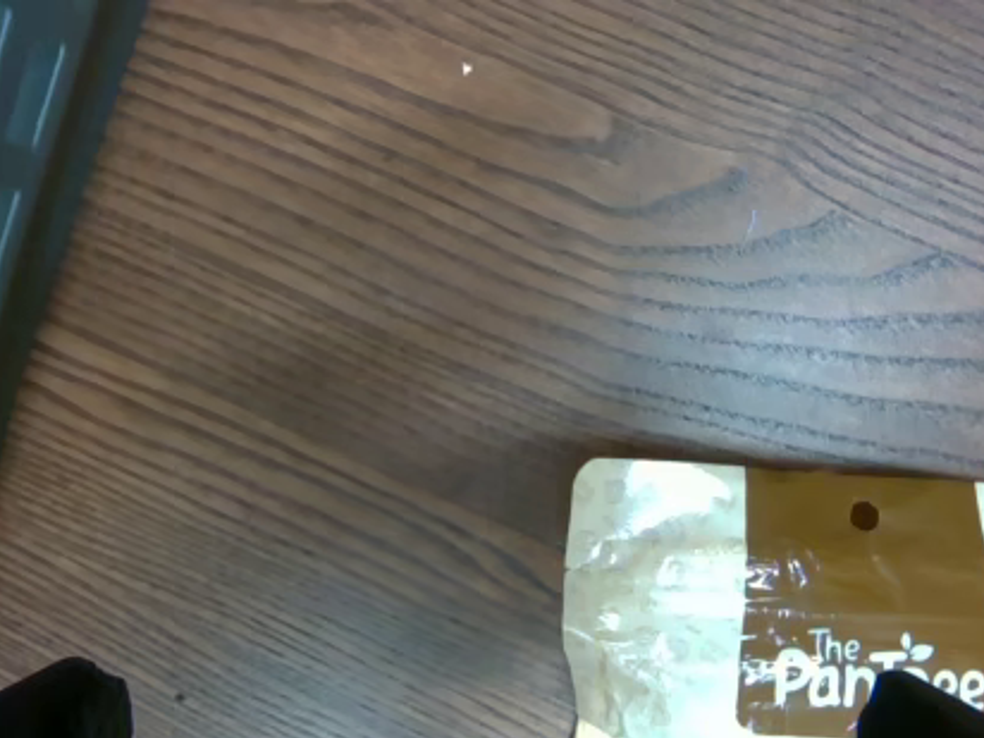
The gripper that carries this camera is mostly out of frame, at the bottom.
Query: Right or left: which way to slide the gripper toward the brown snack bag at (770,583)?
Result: right
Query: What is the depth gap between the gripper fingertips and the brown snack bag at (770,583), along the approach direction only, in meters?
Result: around 0.082 m
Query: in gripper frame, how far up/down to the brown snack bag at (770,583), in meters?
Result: down: 0.044 m
